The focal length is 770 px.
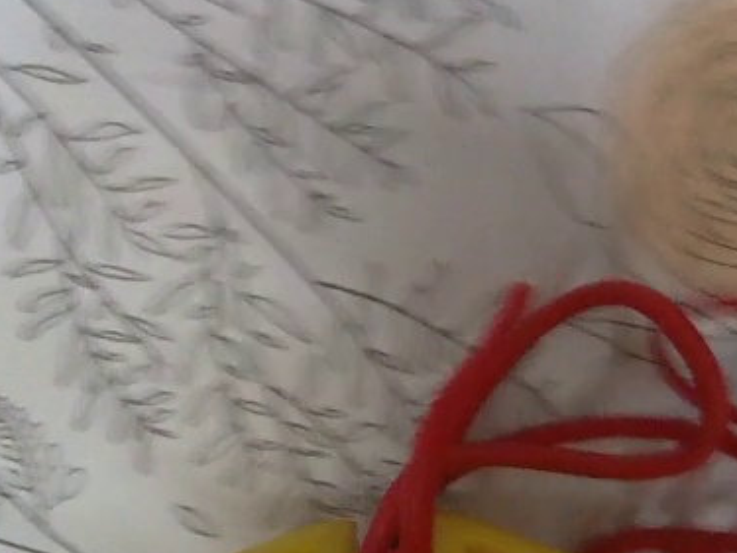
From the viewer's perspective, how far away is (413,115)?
0.091m

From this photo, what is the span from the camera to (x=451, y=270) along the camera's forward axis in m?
0.093

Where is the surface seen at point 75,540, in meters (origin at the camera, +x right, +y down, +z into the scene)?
(-0.038, 0.034, 0.099)

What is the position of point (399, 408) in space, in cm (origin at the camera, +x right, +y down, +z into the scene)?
(0.4, 1.6, 9.5)

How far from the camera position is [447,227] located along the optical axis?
0.092 m

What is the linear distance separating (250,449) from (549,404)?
3.8 cm

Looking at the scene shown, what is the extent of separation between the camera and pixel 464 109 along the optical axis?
91 mm

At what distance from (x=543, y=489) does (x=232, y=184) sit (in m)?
0.054

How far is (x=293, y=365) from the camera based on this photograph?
0.095 m

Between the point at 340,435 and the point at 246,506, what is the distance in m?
0.015

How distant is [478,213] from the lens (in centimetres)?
9.2

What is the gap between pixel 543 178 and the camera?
0.091 meters

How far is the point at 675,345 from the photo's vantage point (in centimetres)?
9.2

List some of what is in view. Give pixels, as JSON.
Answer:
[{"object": "red cable", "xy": [447, 431]}]
